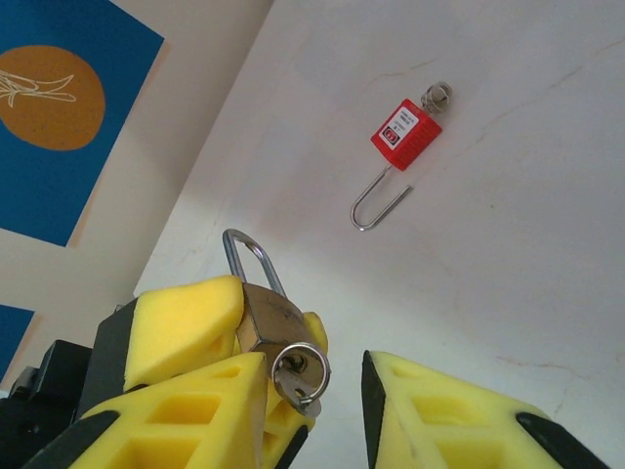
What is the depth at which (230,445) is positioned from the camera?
59mm

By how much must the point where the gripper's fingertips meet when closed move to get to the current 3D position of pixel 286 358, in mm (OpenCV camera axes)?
(-8, 1, 13)

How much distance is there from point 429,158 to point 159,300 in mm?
242

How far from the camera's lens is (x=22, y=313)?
652mm

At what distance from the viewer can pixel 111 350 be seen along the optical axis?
0.116m

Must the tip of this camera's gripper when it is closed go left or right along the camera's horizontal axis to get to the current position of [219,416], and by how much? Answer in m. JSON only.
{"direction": "left", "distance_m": 0.016}

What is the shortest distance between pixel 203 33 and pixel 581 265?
0.732 m

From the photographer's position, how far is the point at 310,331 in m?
0.123

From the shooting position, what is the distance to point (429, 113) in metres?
0.310

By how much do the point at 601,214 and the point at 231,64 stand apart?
71.2 centimetres

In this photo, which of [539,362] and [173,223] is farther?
[173,223]

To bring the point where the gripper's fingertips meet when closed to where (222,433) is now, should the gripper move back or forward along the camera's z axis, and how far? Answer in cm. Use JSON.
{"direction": "back", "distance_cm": 3.5}

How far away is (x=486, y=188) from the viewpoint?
0.831 ft

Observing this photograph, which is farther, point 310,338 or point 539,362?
point 539,362

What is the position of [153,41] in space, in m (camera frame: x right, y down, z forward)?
(-0.277, -0.341, 0.672)

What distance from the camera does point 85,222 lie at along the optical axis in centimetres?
67.2

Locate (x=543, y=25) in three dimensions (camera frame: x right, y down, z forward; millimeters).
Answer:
(163, -146, 266)

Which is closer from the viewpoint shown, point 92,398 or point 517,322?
point 92,398

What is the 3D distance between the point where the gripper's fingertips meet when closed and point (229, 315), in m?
0.029

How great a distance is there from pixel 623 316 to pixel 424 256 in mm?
116

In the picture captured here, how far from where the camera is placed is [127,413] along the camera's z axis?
6.4 cm

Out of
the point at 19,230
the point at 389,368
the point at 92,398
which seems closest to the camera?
the point at 389,368

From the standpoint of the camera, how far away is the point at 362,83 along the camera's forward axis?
403 mm

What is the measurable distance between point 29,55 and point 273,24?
38.9 cm

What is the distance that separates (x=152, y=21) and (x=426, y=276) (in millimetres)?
669

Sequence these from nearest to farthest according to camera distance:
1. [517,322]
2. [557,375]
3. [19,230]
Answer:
[557,375]
[517,322]
[19,230]

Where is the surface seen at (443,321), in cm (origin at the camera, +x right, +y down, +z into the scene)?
(8.4, 5.5, 24.1)
